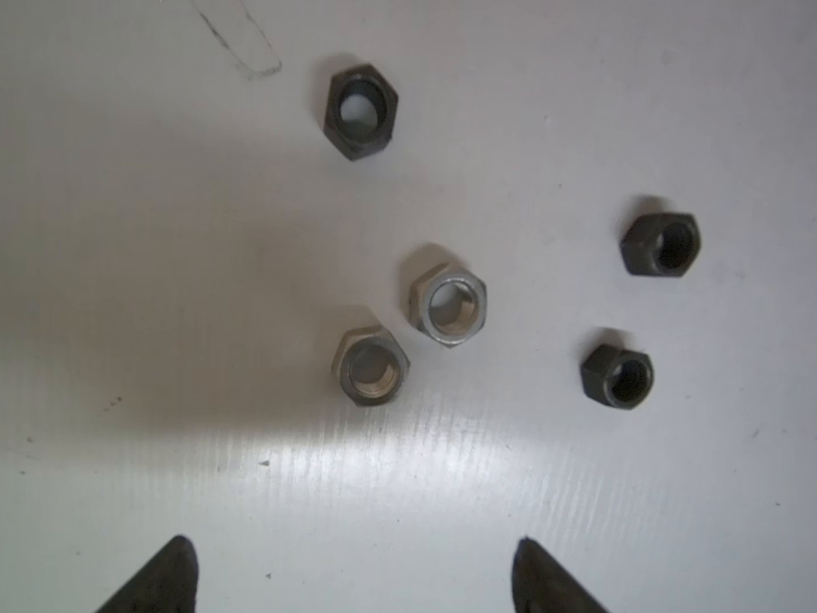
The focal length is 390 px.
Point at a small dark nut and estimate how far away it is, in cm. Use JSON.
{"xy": [618, 371], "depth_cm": 14.5}
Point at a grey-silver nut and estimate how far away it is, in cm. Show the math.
Pixel: (446, 293)
Opposite edges: (415, 280), (482, 327)
Size in pixels = √((482 − 415)² + (327 − 280)²) = 82 px
Actual size ≈ 2.7 cm
Distance = focal length × actual size / size in pixels = 390 × 2.7 / 82 = 12.8 cm
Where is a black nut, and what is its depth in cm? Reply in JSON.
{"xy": [358, 130], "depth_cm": 12.3}
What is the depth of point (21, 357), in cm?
12.4
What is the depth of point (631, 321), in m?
0.15
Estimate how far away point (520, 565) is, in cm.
9.0
